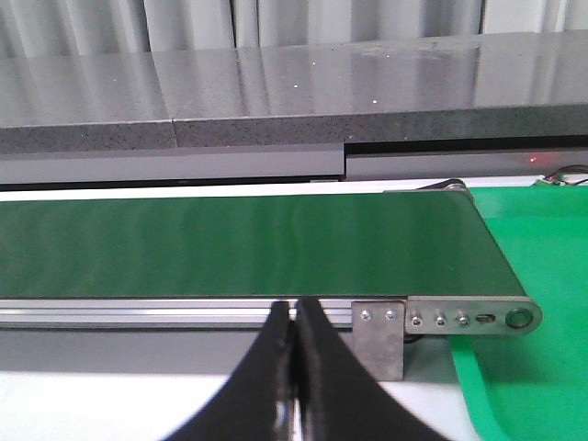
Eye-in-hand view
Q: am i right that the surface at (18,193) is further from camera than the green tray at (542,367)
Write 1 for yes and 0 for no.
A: 1
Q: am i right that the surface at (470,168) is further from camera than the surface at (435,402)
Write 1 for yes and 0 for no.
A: 1
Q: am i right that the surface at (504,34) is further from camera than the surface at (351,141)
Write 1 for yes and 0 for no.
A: 1
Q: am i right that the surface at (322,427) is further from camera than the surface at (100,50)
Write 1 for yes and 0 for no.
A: 0
